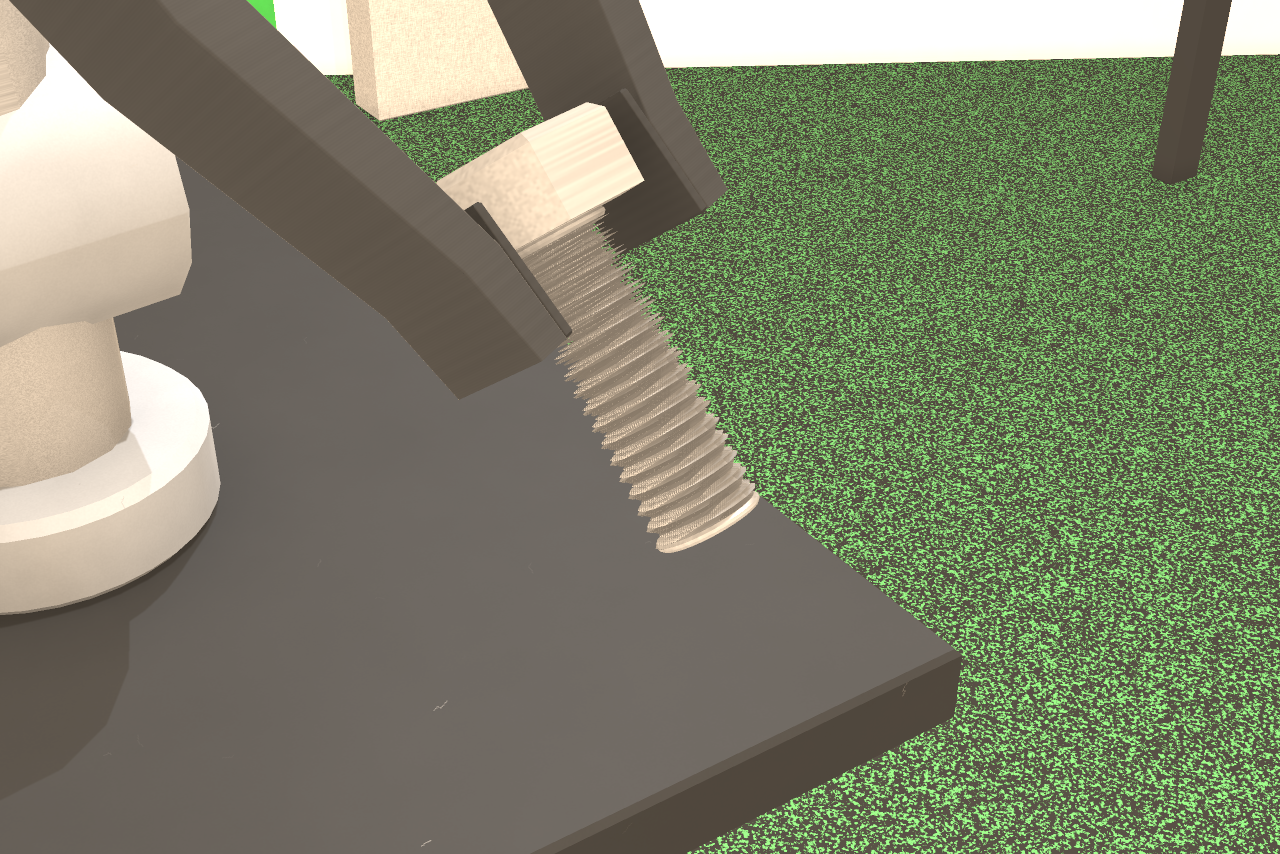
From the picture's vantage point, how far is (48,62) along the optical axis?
0.483 metres

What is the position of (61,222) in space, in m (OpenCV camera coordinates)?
(-0.171, -0.061, 0.472)

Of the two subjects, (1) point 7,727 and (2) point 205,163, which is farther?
(1) point 7,727

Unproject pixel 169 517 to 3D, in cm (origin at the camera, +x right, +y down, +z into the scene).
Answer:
(-15.6, 3.0, 52.7)

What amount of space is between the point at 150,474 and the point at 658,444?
0.307m

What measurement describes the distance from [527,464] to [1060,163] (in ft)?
8.963

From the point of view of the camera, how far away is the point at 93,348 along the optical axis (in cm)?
51.2

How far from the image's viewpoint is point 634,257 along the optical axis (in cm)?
276.8

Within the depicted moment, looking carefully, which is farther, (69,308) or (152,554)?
(152,554)

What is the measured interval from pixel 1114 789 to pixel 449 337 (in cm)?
159.3

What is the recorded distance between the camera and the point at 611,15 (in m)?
0.264

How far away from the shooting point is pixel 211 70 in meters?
0.216

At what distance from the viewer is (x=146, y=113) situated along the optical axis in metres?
0.229

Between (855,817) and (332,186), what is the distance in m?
1.520

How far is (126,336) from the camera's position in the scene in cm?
66.9

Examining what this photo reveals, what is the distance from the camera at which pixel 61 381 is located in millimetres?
504

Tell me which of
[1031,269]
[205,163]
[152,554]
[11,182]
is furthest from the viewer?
[1031,269]
